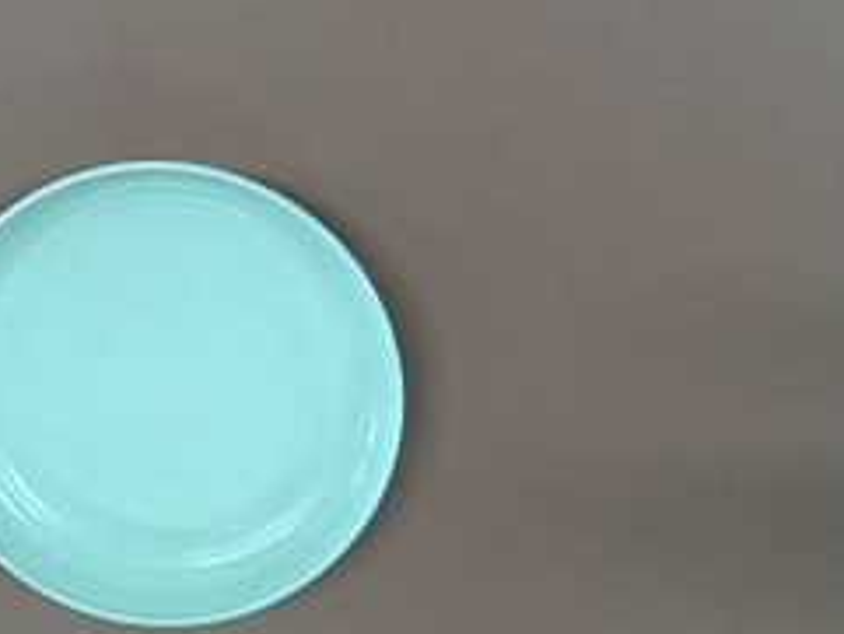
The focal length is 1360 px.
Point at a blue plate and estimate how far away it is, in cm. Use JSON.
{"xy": [162, 401], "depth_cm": 57.7}
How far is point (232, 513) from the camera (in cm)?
58.5
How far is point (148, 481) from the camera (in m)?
0.584
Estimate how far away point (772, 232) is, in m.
0.559
